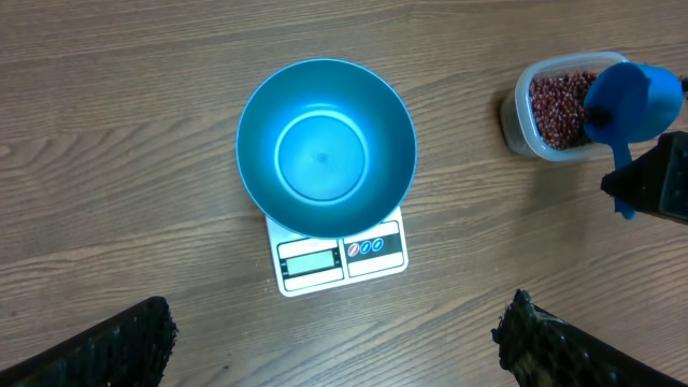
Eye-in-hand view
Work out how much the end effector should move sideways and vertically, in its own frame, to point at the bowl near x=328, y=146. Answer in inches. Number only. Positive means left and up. [0.7, -2.0]
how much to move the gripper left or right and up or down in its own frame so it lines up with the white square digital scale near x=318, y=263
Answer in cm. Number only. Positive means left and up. [3.0, -17.2]
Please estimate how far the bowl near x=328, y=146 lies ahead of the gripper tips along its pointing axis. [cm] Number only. 29.7
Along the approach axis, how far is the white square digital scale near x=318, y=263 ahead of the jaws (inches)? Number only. 9.8
